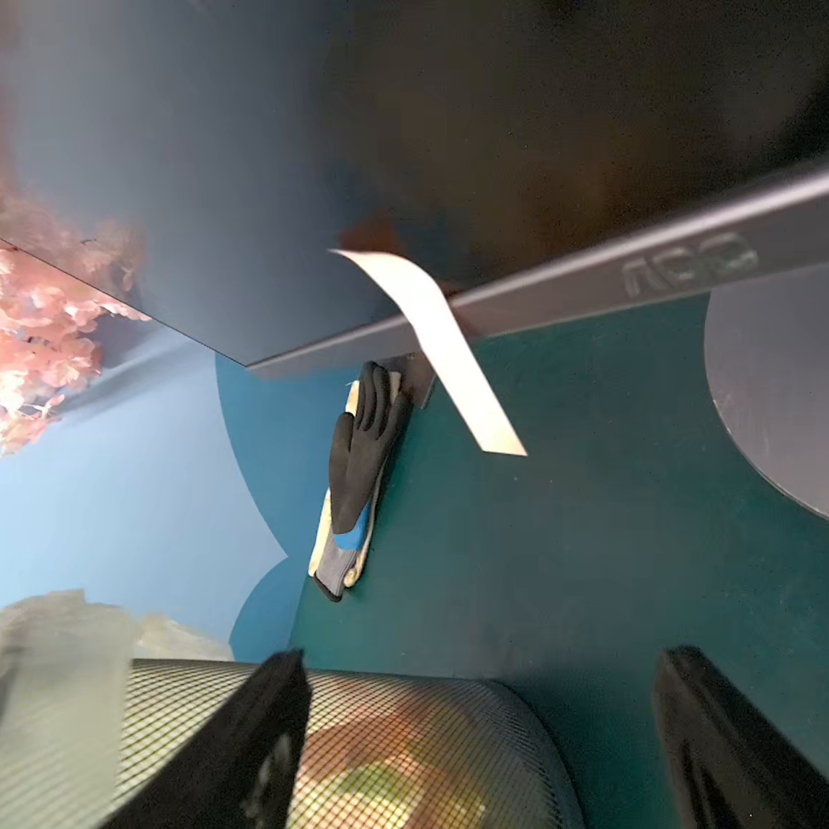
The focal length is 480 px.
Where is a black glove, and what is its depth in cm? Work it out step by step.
Pixel: (366, 430)
Edges: (330, 507), (389, 382)
Size in the image = √((389 − 330)² + (507 − 382)²) = 138 px
Physical size ≈ 16.1 cm
Distance from the camera = focal length × physical size / size in the image = 480 × 16.1 / 138 = 56.0 cm
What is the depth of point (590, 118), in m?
0.07
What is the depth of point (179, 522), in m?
0.64
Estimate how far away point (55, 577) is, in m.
0.57
